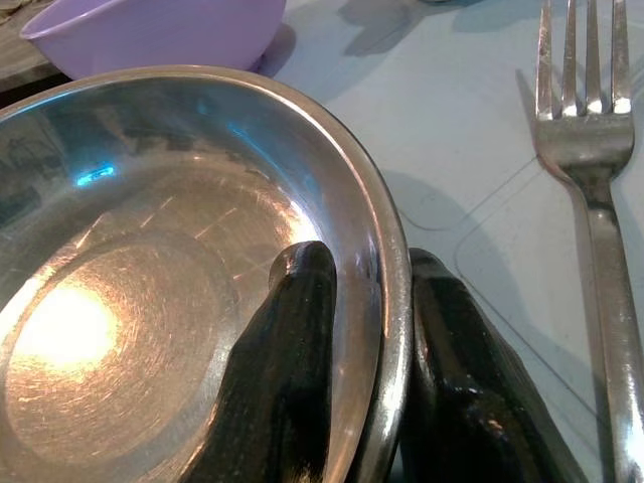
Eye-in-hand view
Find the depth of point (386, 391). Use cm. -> 6.6
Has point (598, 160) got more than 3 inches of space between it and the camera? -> Yes
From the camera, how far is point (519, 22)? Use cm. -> 16.2
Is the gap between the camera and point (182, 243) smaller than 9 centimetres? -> No
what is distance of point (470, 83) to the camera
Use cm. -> 15.1
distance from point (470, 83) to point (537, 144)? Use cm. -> 4.2
